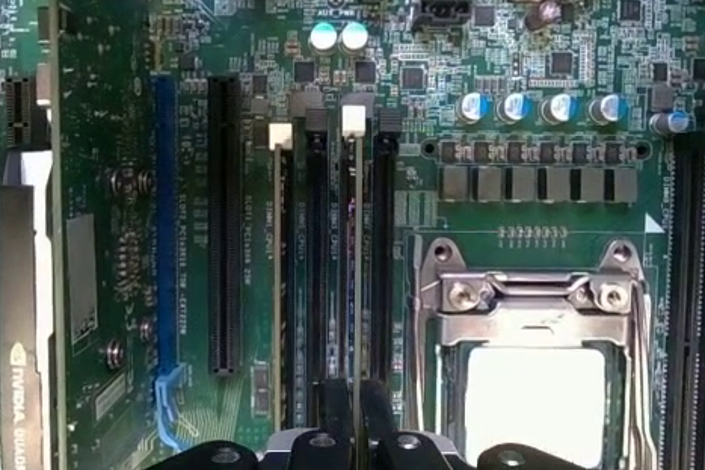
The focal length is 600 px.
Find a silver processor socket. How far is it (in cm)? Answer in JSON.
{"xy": [535, 377], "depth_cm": 18.1}
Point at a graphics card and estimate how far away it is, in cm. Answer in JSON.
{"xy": [21, 345], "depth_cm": 11.8}
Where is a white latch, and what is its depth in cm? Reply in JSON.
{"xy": [281, 135], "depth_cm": 16.5}
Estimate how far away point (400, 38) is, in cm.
18.3
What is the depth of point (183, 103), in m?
0.185
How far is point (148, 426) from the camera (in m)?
0.172
